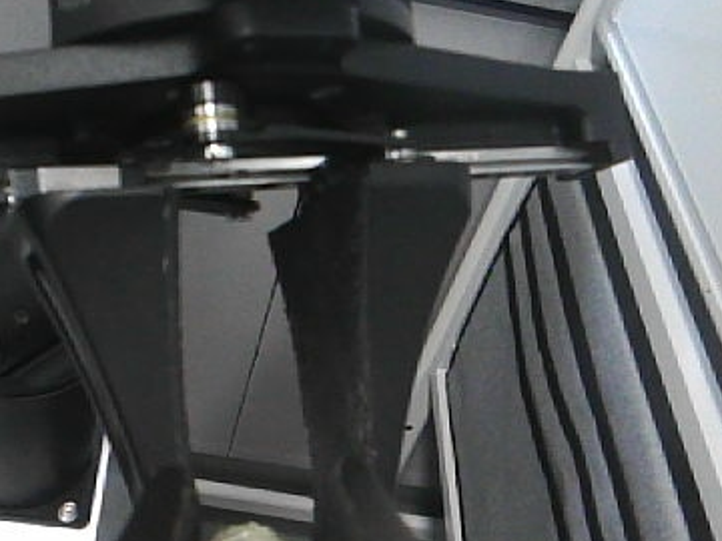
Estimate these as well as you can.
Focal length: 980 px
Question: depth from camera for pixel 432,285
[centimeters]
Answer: 17.1cm from the camera.

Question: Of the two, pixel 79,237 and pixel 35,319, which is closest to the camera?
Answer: Pixel 79,237 is closer.

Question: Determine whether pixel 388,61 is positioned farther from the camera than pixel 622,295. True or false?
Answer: False.

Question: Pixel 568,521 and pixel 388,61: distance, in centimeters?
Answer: The distance is about 52.9cm.

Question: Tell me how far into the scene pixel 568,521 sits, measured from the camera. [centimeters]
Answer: Around 63.6cm.

